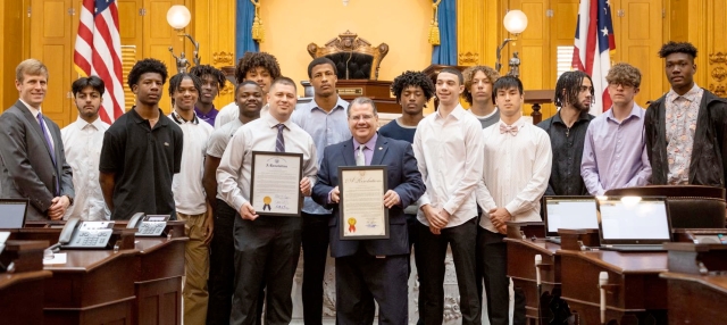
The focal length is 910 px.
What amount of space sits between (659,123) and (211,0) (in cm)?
900

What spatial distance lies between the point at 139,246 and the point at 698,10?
1064 cm

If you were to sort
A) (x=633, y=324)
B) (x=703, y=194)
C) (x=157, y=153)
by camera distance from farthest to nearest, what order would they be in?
(x=157, y=153)
(x=703, y=194)
(x=633, y=324)

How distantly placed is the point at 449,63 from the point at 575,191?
7.49 metres

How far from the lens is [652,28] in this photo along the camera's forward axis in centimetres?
1397

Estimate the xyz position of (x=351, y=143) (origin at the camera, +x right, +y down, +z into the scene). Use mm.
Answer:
(-74, -117, 5641)

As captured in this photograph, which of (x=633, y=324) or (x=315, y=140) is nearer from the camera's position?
(x=633, y=324)

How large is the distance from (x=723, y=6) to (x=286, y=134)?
9.36 m

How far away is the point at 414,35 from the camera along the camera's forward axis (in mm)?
14070

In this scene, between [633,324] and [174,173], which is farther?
[174,173]

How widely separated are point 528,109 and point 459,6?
1.90 m

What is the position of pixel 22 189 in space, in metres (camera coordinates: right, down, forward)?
(-2.17, 0.17, 5.75)

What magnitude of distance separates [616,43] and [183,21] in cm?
658

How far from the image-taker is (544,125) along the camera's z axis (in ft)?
21.8

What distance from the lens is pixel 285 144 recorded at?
5.71 m

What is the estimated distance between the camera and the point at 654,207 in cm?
461

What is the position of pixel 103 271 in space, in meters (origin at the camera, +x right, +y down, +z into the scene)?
(-1.14, 0.48, 3.98)

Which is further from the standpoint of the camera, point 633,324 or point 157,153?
point 157,153

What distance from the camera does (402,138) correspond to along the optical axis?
20.5 feet

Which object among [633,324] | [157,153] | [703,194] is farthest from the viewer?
[157,153]

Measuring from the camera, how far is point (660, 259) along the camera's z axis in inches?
163

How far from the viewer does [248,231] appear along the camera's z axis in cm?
553

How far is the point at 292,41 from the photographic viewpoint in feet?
46.1
